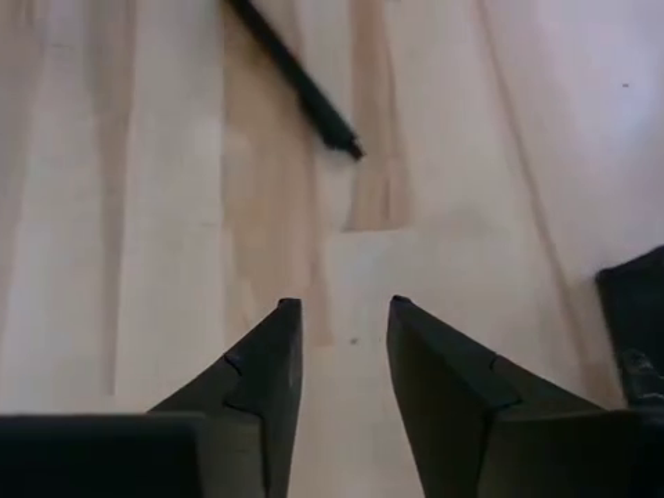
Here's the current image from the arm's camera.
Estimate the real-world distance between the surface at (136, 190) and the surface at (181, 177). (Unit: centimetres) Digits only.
2.1
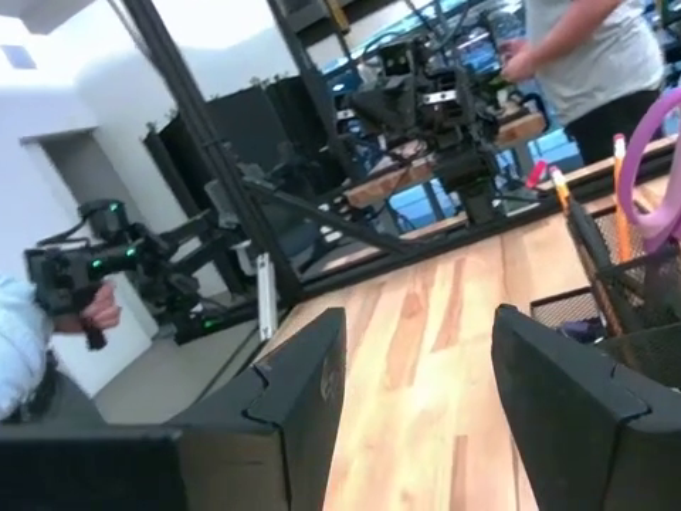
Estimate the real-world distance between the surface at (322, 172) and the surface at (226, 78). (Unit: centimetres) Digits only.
242.7
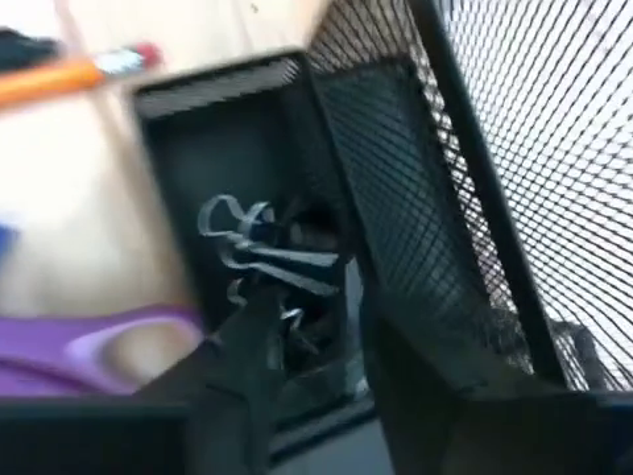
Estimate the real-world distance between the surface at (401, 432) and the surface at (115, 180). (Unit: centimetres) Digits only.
12.5
